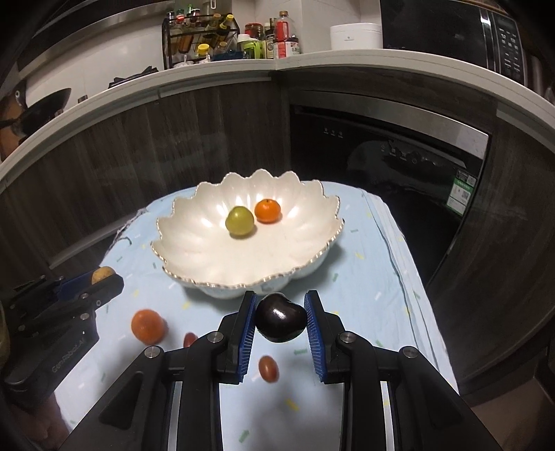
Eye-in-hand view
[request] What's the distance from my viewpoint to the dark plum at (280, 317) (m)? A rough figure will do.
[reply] 0.10 m.
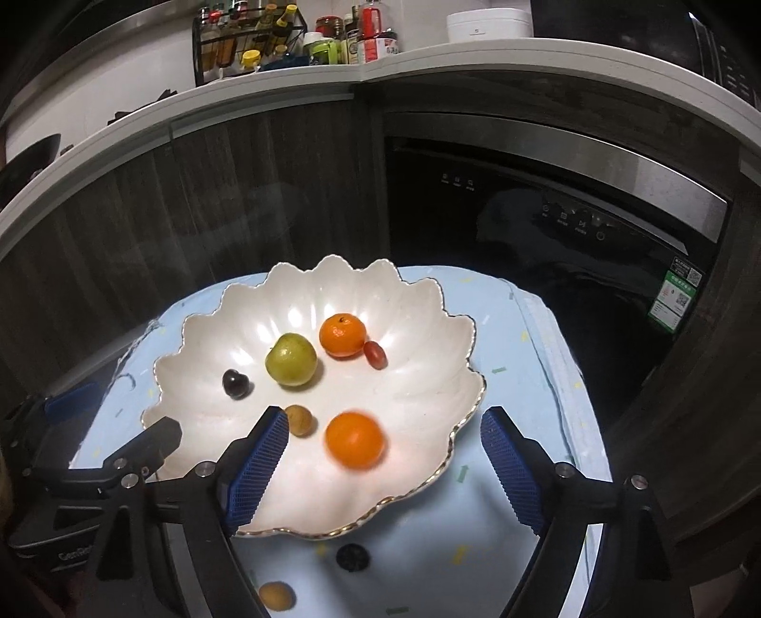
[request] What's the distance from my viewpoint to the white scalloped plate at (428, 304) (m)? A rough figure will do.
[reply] 0.27 m.
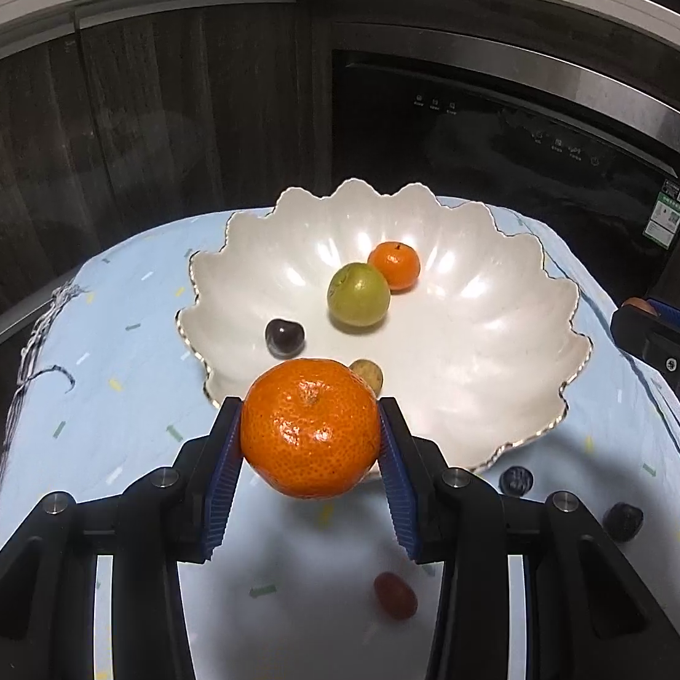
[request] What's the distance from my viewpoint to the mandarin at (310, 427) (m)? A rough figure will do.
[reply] 0.10 m.
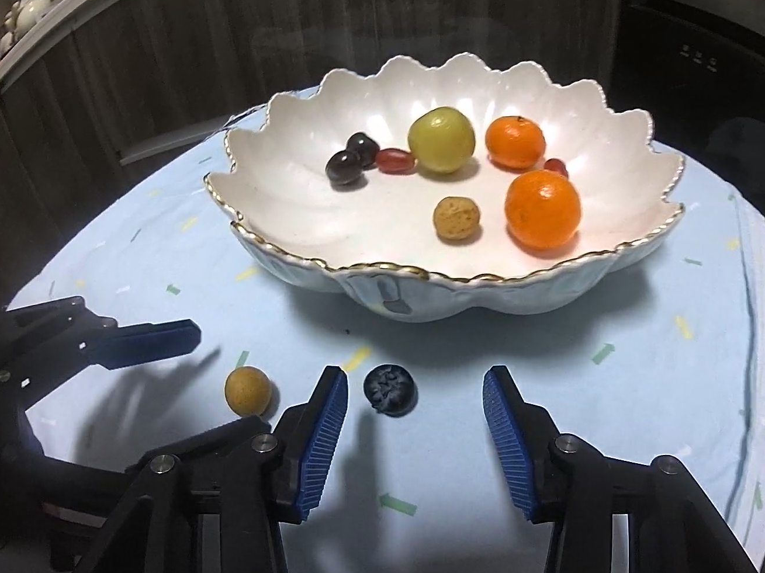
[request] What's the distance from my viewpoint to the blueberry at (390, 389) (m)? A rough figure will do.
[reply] 0.14 m.
